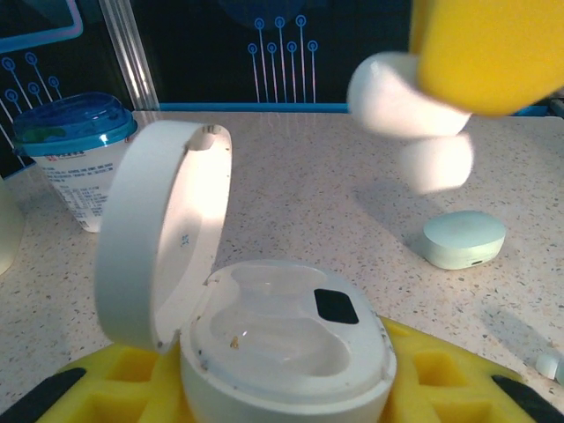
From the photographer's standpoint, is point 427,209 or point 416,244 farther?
point 427,209

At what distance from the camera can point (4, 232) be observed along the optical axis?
304 mm

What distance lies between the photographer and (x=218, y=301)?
0.221 ft

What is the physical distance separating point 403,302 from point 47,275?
0.29 metres

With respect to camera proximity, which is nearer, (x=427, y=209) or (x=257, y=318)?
(x=257, y=318)

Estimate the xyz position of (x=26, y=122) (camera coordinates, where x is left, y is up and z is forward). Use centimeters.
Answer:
(21.1, 7.4, 28.0)

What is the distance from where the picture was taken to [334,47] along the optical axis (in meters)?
0.57

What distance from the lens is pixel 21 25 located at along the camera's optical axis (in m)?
0.50

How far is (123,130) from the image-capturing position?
28.5 centimetres

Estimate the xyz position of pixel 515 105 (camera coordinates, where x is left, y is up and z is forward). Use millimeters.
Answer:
(-34, 15, 49)

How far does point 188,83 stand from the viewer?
0.69 meters

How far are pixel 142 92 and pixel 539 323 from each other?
2.422ft

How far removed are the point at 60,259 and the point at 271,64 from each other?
473 mm

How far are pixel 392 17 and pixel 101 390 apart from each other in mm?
599

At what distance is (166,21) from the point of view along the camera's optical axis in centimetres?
63.0

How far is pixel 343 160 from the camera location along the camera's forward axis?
40.9 cm

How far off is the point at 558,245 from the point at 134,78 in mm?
727

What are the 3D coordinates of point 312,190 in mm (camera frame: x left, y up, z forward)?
(-32, 21, 359)

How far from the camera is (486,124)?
0.46 m

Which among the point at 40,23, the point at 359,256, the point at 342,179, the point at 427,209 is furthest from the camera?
the point at 40,23

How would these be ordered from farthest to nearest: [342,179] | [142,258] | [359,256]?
[342,179], [359,256], [142,258]

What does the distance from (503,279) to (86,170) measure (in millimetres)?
330

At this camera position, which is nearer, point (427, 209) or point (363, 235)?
point (363, 235)
